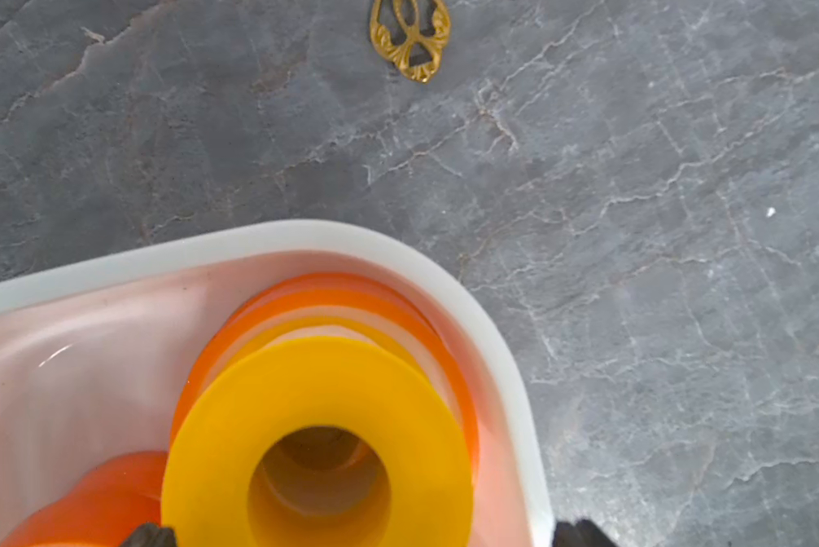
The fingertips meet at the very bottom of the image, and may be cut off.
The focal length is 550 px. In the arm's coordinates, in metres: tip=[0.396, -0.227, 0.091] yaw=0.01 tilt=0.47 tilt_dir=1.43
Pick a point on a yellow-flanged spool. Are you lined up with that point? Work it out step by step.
Yellow-flanged spool: pixel (317, 500)
Where the gripper would land: (356, 497)
Offset right in the picture ≈ -0.008 m
Offset up in the picture ≈ -0.002 m
Picture right, in the arm's axes = (cos(yaw), sin(yaw)) = (cos(0.01), sin(0.01)) = (1.000, 0.010)
Picture up, in the arm's axes = (-sin(yaw), cos(yaw)) = (-0.010, 1.000)
Move = offset right × picture right + offset up × picture up = -0.008 × (1.000, 0.010) + (-0.002) × (-0.010, 1.000) = (-0.008, -0.002) m
Goal = tip + move = (0.396, -0.227) + (-0.008, -0.002) = (0.388, -0.229) m
Length of the move = √((-0.008)² + (-0.002)²) = 0.008 m
Lined up (within 0.02 m)? 0.008 < 0.02, so yes
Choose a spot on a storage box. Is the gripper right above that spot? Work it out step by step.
Storage box: pixel (305, 236)
Where the gripper would land: (356, 497)
Offset right in the picture ≈ -0.009 m
Offset up in the picture ≈ 0.050 m
Picture right, in the arm's axes = (cos(yaw), sin(yaw)) = (cos(0.01), sin(0.01)) = (1.000, 0.010)
Picture up, in the arm's axes = (-sin(yaw), cos(yaw)) = (-0.010, 1.000)
Move = offset right × picture right + offset up × picture up = -0.009 × (1.000, 0.010) + 0.050 × (-0.010, 1.000) = (-0.009, 0.050) m
Goal = tip + move = (0.396, -0.227) + (-0.009, 0.050) = (0.387, -0.177) m
Length of the move = √((-0.009)² + 0.050²) = 0.051 m
Lined up (within 0.02 m)? 0.051 ≥ 0.02, so no
